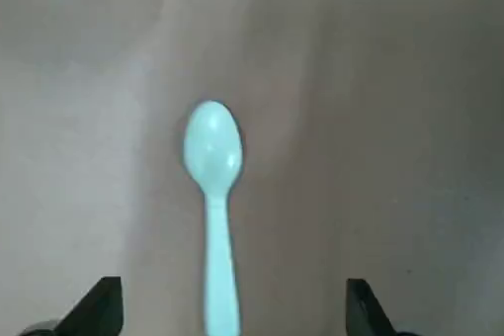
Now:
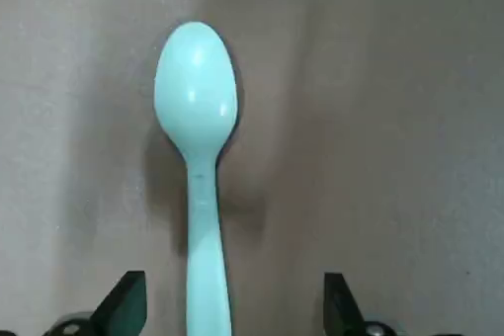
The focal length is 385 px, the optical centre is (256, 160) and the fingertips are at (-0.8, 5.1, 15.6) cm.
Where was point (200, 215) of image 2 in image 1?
[215, 235]
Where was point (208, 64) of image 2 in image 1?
[221, 129]
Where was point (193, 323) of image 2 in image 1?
[208, 314]
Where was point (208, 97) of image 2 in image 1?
[222, 152]
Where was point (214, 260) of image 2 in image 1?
[226, 268]
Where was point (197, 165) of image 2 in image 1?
[212, 198]
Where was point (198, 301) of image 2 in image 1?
[212, 298]
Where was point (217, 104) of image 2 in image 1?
[227, 154]
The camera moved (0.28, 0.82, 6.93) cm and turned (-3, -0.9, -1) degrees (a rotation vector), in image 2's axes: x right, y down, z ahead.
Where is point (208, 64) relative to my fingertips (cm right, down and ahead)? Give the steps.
In image 1: (221, 129)
Lens distortion: small
Corrected for the turn = (221, 129) rotated by (3, 0.9, 1) degrees = (228, 108)
Shift in y = 108 - 64 = 44 px
Pixels from centre = 108 - 160 = -52 px
Depth = (focal length · move down - pixels from centre · move ahead) / shift = (385 · 0.82 - (-52) · 6.93) / 44 = (315.7 - (-360.36)) / 44 = 676.06 / 44 = 15.4 cm
Right of the camera = (x - centre x) · depth / focal length = (208 - 256) · 15.4 / 385 = -1.9 cm
Down from the camera = (y - centre y) · depth / focal length = (64 - 160) · 15.4 / 385 = -3.8 cm
From the fingertips = (right, down, depth) - fingertips = (-1.9, -3.8, 15.4) - (-0.8, 5.1, 15.6) = (-1.1, -8.9, -0.2) cm
If I closed now, would that point be between the fingertips? no
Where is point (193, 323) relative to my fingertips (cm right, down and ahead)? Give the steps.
In image 1: (208, 314)
Lens distortion: small
Corrected for the turn = (208, 314) rotated by (3, 0.9, 1) degrees = (213, 290)
Shift in y = 290 - 323 = -33 px
Pixels from centre = 290 - 160 = 130 px
Depth = (focal length · move down - pixels from centre · move ahead) / shift = (385 · 0.82 - 130 · 6.93) / (-33) = (315.7 - 900.9) / (-33) = -585.2 / (-33) = 17.7 cm
Right of the camera = (x - centre x) · depth / focal length = (193 - 256) · 17.7 / 385 = -2.9 cm
Down from the camera = (y - centre y) · depth / focal length = (323 - 160) · 17.7 / 385 = 7.5 cm
From the fingertips = (right, down, depth) - fingertips = (-2.9, 7.5, 17.7) - (-0.8, 5.1, 15.6) = (-2.1, 2.4, 2.1) cm
If I closed now, would that point be between the fingertips? no
